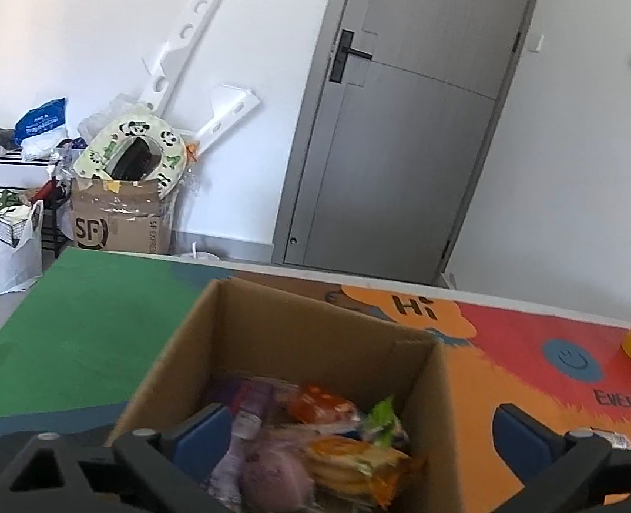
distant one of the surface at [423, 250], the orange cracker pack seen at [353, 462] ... the surface at [423, 250]
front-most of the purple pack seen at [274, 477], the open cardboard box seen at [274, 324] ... the purple pack
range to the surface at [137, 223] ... 1577 mm
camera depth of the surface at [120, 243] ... 1600 mm
